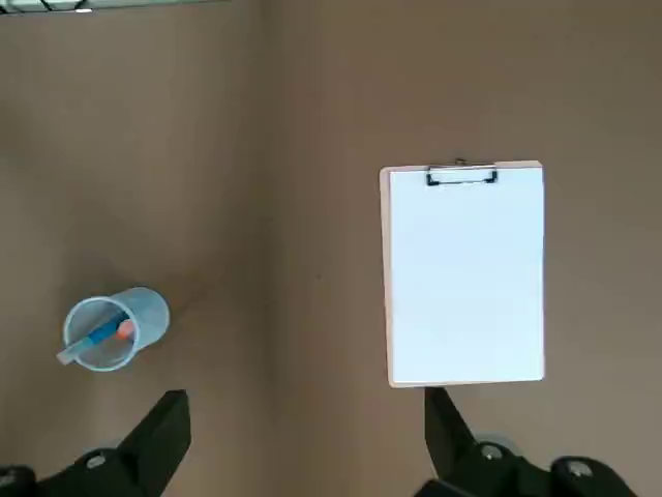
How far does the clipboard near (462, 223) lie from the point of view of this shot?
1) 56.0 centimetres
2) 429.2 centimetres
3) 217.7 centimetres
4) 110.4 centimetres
1
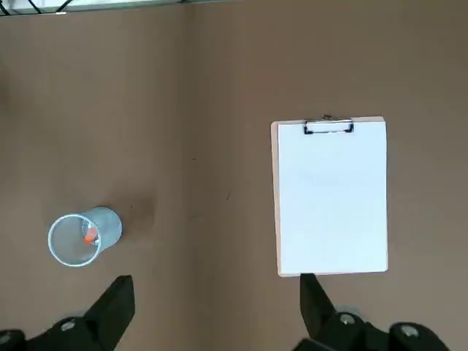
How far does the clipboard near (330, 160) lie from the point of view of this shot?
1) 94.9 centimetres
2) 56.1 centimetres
2
